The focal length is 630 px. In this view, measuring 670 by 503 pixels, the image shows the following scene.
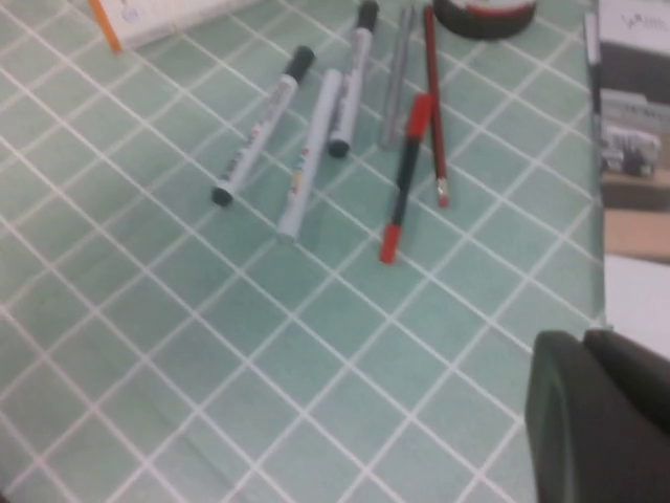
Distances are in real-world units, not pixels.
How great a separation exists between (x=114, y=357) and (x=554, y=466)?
33.8 centimetres

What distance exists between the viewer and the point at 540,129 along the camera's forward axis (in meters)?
0.466

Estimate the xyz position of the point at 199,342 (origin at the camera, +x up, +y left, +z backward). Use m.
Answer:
(-0.052, 0.080, -0.396)

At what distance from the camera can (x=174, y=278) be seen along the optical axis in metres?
0.417

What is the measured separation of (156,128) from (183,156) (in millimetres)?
34

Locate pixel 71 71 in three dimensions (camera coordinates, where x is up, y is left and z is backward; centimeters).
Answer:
(14.7, 20.1, -50.2)

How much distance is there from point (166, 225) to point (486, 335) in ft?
0.736

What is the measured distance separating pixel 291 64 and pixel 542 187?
0.679ft

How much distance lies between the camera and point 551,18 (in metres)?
0.518

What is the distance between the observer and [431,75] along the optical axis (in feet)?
1.592

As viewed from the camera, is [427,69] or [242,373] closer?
[242,373]

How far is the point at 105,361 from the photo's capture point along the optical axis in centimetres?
39.2

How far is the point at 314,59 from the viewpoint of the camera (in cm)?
50.2

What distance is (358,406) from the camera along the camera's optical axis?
375mm

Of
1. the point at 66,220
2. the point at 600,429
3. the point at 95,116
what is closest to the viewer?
the point at 600,429

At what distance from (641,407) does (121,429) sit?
1.110ft

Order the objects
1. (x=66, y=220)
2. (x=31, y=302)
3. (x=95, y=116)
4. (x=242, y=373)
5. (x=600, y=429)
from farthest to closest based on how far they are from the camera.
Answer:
(x=95, y=116), (x=66, y=220), (x=31, y=302), (x=242, y=373), (x=600, y=429)

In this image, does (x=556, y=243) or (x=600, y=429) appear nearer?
(x=600, y=429)

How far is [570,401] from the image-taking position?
0.088 metres

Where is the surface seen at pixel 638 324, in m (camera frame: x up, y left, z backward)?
(-0.040, -0.188, -0.386)

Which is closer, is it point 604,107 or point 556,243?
point 556,243

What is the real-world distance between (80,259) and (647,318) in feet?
1.191

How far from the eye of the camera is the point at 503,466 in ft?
1.170
